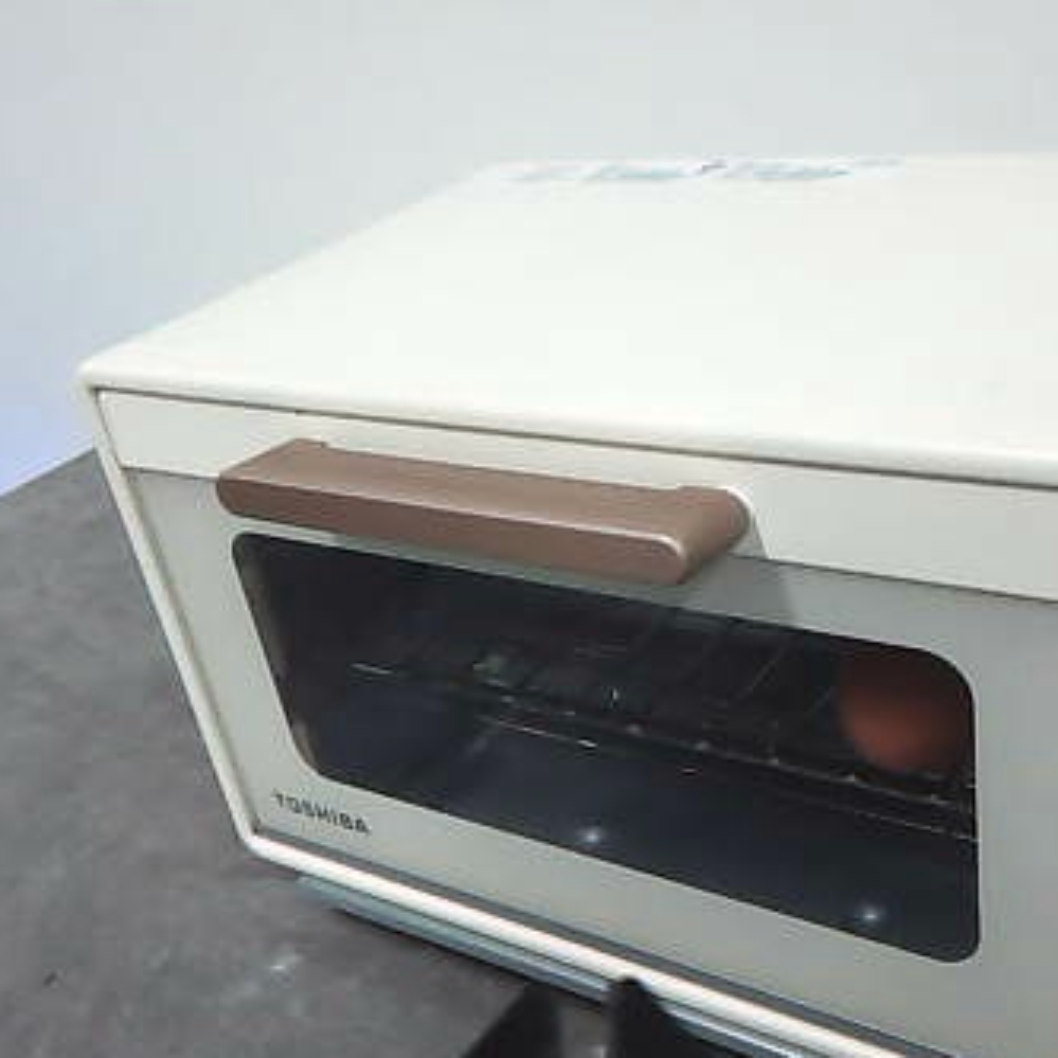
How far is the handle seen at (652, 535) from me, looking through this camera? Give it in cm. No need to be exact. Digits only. 29
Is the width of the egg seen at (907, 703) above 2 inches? no
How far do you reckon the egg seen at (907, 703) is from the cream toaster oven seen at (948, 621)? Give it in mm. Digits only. 28
